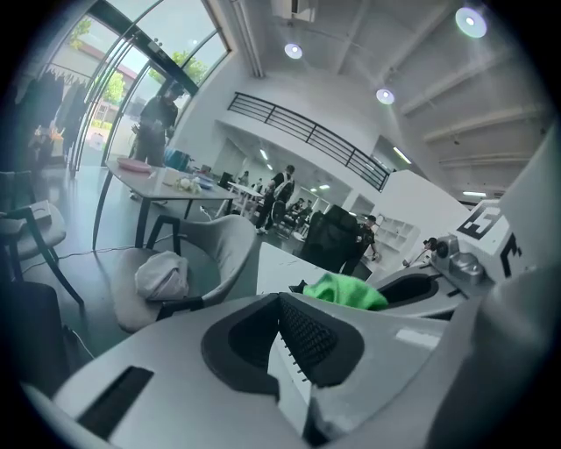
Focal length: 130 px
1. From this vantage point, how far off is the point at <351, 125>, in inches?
135.9 inches.
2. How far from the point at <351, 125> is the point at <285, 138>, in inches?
91.3 inches.
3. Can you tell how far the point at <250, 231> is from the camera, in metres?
0.567 metres.
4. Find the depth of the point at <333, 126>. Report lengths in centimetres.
351.6 centimetres.
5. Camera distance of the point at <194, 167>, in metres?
3.627 metres.
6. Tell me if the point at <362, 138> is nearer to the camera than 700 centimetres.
Yes.
